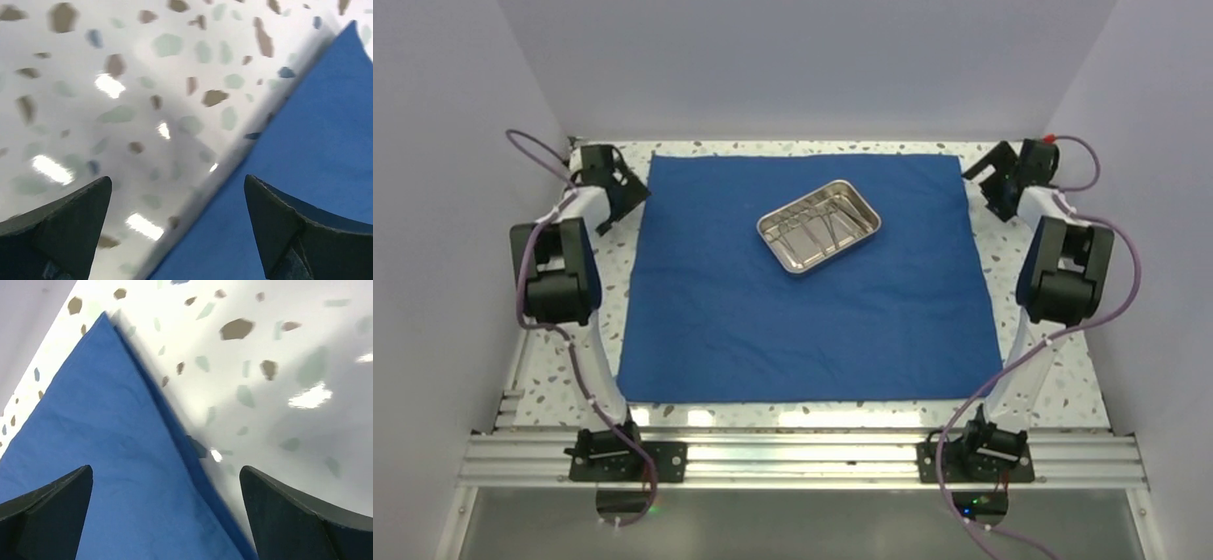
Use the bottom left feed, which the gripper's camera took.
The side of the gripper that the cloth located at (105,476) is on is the left.
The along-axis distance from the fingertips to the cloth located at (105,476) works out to 4.8cm.
